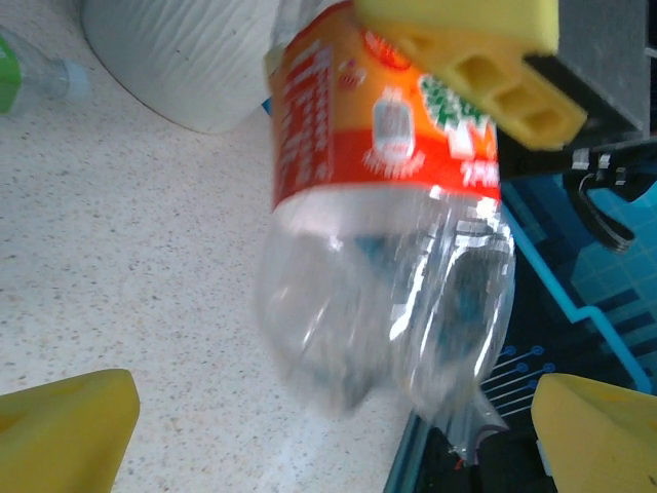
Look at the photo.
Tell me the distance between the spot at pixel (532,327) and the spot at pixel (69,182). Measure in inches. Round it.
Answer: 26 inches
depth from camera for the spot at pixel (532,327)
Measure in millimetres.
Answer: 660 millimetres
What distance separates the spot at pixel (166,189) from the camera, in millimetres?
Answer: 408 millimetres
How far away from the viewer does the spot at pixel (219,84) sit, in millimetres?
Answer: 437 millimetres
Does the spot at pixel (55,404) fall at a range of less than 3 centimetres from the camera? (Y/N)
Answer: N
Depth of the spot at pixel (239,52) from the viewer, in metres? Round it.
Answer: 0.41 metres
